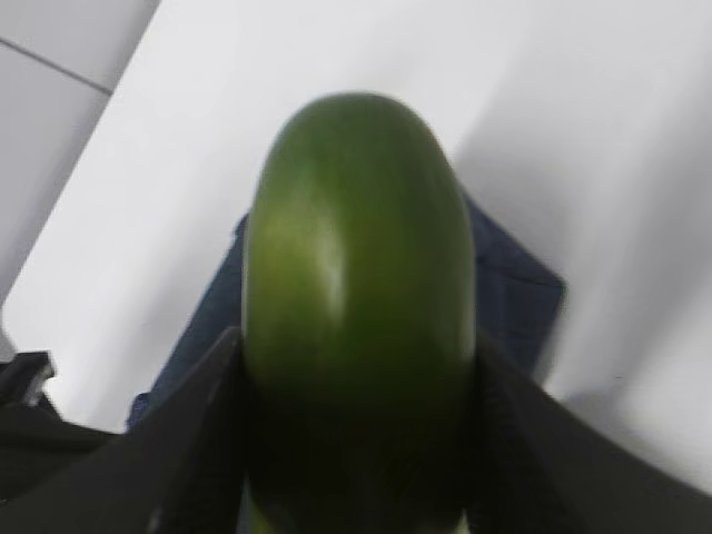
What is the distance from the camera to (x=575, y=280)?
35.4 cm

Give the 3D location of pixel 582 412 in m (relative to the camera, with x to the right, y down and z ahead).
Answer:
(0.137, 0.101, 0.337)

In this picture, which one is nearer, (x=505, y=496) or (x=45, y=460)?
(x=505, y=496)

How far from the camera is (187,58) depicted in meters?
0.600

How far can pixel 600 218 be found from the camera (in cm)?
35.5

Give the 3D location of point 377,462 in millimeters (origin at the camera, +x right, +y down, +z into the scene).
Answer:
(3, 35, 89)

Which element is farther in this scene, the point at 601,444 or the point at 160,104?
the point at 160,104

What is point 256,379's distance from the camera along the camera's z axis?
0.098 metres

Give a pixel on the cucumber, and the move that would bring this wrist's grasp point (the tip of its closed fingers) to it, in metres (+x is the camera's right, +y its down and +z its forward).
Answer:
[356, 302], offset (0.001, -0.017, -0.037)

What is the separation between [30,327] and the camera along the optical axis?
653mm

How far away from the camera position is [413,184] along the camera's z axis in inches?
3.49

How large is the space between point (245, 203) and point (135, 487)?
1.517ft

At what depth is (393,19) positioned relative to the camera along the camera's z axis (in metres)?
0.469

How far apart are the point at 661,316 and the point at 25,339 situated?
667mm

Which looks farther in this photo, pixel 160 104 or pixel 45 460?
pixel 160 104

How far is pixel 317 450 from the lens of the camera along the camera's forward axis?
90 mm

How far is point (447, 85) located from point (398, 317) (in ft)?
1.241
